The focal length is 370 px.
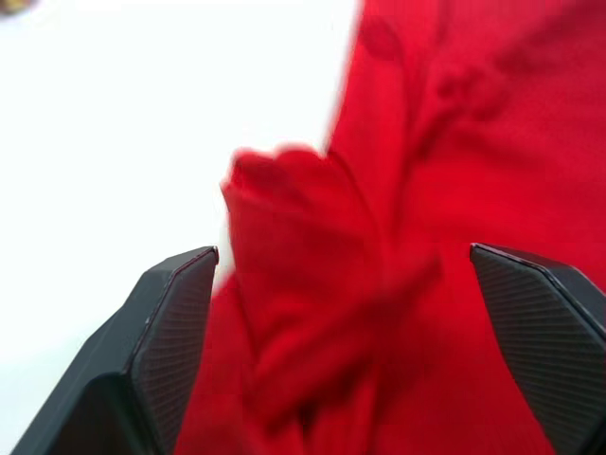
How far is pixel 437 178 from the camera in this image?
0.533 ft

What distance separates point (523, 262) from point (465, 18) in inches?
8.01

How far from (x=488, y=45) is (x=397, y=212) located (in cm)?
13.0

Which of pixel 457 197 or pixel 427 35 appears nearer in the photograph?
pixel 457 197

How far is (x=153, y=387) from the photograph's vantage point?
6.1cm

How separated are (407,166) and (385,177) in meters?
0.018

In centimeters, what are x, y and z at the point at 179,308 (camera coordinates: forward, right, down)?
(7.3, -2.4, 1.6)

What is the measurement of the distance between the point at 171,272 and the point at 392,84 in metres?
0.169

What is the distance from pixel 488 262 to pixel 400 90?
0.432ft

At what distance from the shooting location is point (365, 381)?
11.0 centimetres

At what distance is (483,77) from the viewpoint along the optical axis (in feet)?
0.637

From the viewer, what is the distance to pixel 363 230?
5.56 inches

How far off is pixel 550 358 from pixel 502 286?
0.80 inches

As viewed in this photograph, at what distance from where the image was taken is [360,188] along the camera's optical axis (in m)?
0.153

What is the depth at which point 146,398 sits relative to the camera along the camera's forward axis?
59 millimetres

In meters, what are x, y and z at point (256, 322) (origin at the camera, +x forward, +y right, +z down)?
(0.122, -0.015, 0.031)

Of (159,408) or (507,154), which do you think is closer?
(159,408)

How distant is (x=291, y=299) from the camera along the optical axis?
0.417 ft

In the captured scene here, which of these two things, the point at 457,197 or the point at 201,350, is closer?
the point at 201,350

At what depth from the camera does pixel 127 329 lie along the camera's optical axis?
0.062 m

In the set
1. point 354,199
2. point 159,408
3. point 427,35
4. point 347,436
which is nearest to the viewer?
point 159,408

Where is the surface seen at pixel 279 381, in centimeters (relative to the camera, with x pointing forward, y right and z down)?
(11.2, -0.7, 4.7)

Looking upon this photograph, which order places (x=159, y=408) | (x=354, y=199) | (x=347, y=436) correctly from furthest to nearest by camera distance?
(x=354, y=199)
(x=347, y=436)
(x=159, y=408)
